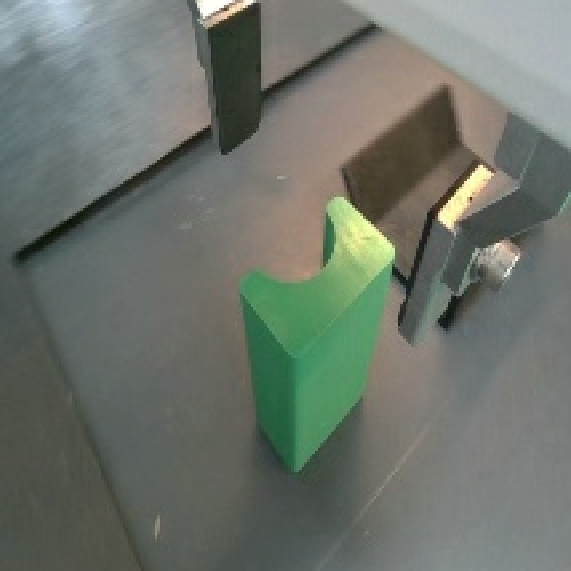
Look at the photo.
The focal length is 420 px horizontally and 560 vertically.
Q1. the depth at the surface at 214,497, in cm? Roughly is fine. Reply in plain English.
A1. In this image, the depth of the surface at 214,497 is roughly 23 centimeters.

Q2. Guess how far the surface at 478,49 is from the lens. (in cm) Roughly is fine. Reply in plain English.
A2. In camera coordinates, the surface at 478,49 has a depth of 7 centimeters.

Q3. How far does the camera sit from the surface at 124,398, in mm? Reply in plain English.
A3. Relative to the camera, the surface at 124,398 sits at a depth of 256 millimeters.

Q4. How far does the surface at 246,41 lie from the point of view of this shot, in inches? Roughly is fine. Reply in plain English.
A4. From the viewpoint of this photo, the surface at 246,41 is 6 inches away.

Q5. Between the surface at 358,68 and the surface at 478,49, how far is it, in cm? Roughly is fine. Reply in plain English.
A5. The straight-line distance between the surface at 478,49 and the surface at 358,68 is 37 centimeters.

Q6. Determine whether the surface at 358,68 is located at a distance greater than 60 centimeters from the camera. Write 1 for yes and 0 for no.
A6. 0

